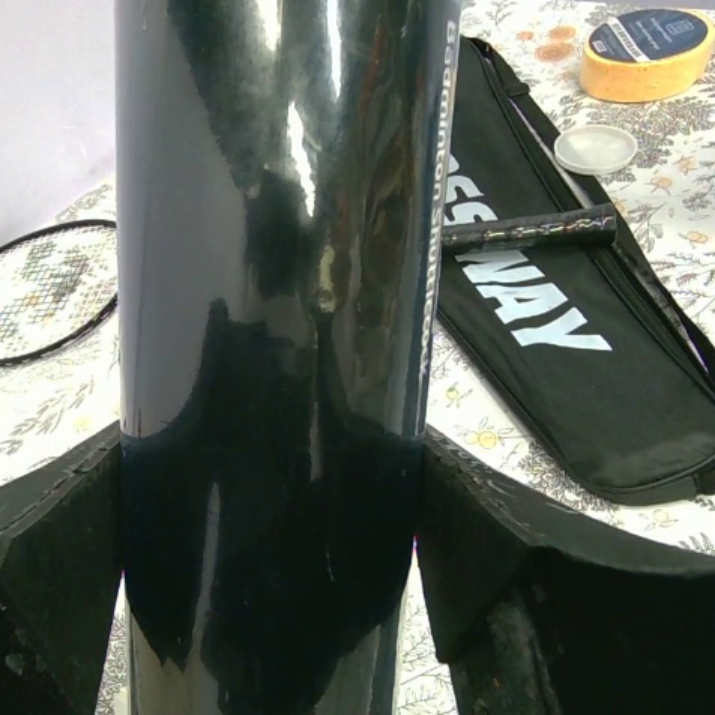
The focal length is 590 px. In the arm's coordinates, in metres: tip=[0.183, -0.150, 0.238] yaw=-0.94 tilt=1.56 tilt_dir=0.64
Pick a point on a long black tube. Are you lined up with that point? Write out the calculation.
Long black tube: at (284, 129)
Where the gripper would land, going straight down: (271, 436)
Gap right in the picture: about 0.025 m
Gap up in the picture: about 0.002 m
Picture right, in the arm's axes = (cos(yaw), sin(yaw)) = (cos(-0.94), sin(-0.94)) = (0.590, -0.808)
Picture up, in the arm's axes = (-sin(yaw), cos(yaw)) = (0.808, 0.590)
Move = gap right * picture right + gap up * picture up = 0.025 * (0.590, -0.808) + 0.002 * (0.808, 0.590) = (0.016, -0.019) m
Target = tip + move = (0.183, -0.150) + (0.016, -0.019) = (0.199, -0.169) m
Length of the move = sqrt(0.016^2 + (-0.019)^2) = 0.025 m
Lined up (within 0.02 m)? 0.025 >= 0.02, so no
